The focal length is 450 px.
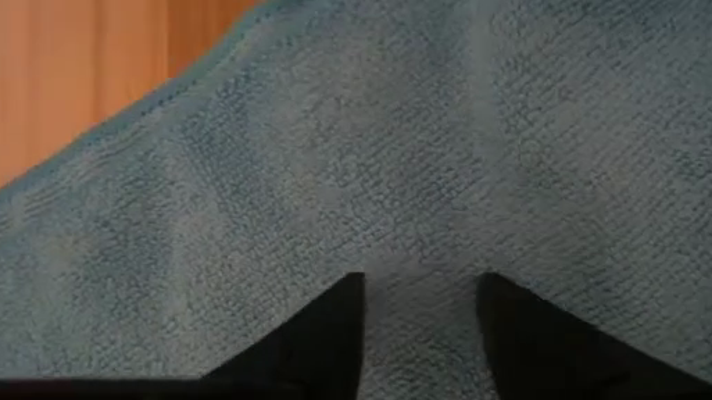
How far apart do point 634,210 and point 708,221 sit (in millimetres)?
17

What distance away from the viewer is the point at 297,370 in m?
0.06

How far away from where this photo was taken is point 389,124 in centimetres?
11.7

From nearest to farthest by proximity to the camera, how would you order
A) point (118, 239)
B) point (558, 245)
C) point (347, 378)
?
point (347, 378) < point (558, 245) < point (118, 239)

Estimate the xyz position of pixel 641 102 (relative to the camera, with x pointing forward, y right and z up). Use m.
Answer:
(0.106, 0.071, 0.024)

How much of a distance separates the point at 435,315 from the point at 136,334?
0.08 metres

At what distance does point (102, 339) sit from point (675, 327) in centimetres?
14.7

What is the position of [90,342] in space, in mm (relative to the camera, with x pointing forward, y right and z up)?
(126, -72, -39)

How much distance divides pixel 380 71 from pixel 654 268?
0.08 m

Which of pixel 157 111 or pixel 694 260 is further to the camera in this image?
pixel 157 111

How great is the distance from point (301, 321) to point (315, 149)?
0.177 feet

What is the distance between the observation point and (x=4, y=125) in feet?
0.46

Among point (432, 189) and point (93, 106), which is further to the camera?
point (93, 106)

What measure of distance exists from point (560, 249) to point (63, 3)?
15.8 centimetres

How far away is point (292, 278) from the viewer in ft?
0.38

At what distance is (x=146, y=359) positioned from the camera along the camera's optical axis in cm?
12.2

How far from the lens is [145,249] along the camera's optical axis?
12.6cm

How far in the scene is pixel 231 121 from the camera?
0.410 ft

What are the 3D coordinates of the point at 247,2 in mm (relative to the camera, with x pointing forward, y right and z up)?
(132, -30, 56)

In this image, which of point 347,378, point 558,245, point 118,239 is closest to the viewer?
point 347,378

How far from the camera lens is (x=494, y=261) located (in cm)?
10.8

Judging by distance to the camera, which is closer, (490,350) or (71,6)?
(490,350)

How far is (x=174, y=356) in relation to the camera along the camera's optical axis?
12.0 cm
